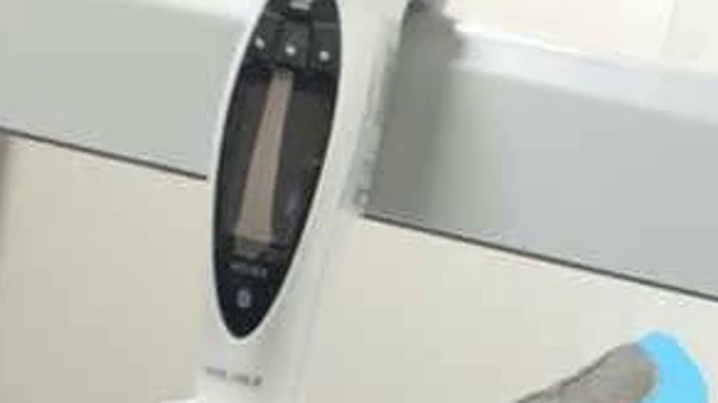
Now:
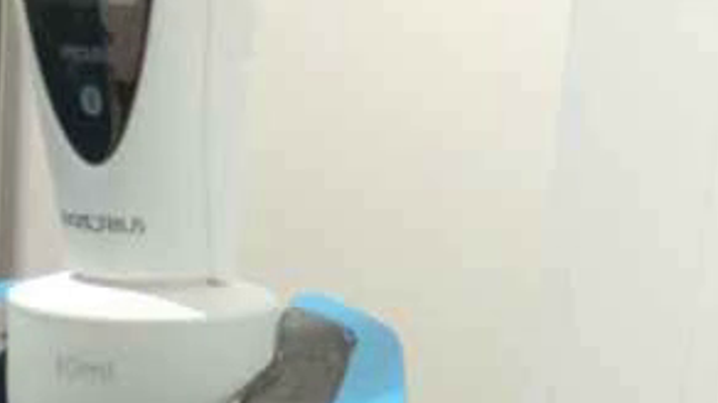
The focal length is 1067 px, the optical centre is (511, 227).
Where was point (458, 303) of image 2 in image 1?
[459, 353]
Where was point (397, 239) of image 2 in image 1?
[405, 277]
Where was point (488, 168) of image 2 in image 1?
hidden
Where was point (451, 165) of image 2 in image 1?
hidden
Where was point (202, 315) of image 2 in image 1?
moved
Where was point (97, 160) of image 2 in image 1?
moved
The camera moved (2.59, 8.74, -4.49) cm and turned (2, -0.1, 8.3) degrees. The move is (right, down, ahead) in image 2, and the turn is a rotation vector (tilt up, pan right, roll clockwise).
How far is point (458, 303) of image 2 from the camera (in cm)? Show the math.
Same point in image 1: (459, 353)
Lens distortion: small
Corrected for the turn = (459, 353) rotated by (-2, 0.1, -8.3) degrees = (482, 397)
Disparity in y = 397 − 303 = 94 px
Pixels from centre = 397 − 227 = 170 px
Depth = (focal length × move down − pixels from centre × move ahead) / disparity = (1067 × 8.74 − 170 × (-4.49)) / 94 = (9325.58 − (-763.3)) / 94 = 10088.88 / 94 = 107.3 cm
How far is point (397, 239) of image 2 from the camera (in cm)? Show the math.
Same point in image 1: (405, 277)
Lens distortion: small
Corrected for the turn = (405, 277) rotated by (-2, 0.1, -8.3) degrees = (418, 329)
Disparity in y = 329 − 239 = 90 px
Pixels from centre = 329 − 227 = 102 px
Depth = (focal length × move down − pixels from centre × move ahead) / disparity = (1067 × 8.74 − 102 × (-4.49)) / 90 = (9325.58 − (-457.98)) / 90 = 9783.56 / 90 = 108.7 cm
